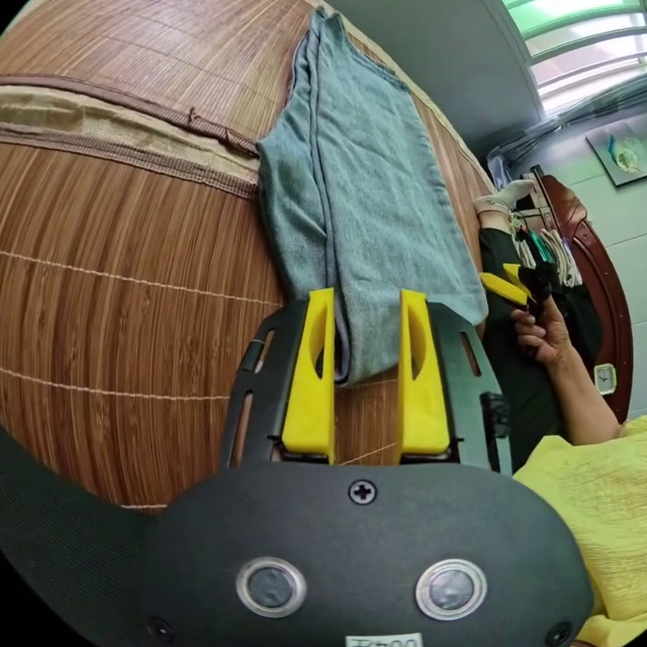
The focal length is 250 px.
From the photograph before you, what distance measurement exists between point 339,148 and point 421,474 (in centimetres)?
29.6

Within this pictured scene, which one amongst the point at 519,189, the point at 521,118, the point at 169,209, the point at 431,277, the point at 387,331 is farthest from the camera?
the point at 521,118

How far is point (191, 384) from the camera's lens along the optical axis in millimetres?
142

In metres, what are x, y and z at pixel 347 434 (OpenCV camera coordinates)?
(0.020, 0.101, 0.215)

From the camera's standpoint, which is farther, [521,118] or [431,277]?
[521,118]

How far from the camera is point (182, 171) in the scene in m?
0.14

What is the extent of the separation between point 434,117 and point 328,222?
2.748 ft

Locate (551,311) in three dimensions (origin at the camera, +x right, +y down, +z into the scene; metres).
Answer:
(0.410, -0.010, 0.328)

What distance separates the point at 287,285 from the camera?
0.600 feet

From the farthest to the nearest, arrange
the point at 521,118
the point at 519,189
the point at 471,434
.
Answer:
the point at 521,118
the point at 519,189
the point at 471,434

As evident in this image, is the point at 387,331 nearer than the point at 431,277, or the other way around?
the point at 387,331

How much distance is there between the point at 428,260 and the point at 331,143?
19.2cm

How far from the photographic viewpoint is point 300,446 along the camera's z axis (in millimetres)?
67

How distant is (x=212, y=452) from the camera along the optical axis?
0.14 m

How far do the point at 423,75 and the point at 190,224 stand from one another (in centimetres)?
174.4

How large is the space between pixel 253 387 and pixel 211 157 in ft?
0.59

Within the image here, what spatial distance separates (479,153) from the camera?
1.37 m

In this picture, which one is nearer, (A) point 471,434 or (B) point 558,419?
(A) point 471,434

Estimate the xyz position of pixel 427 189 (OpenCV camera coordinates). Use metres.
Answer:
(0.181, -0.237, 0.375)

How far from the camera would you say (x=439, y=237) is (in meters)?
0.36

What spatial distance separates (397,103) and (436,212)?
0.850 feet

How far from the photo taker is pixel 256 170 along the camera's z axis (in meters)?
0.18

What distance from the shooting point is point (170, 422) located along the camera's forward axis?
5.17 inches
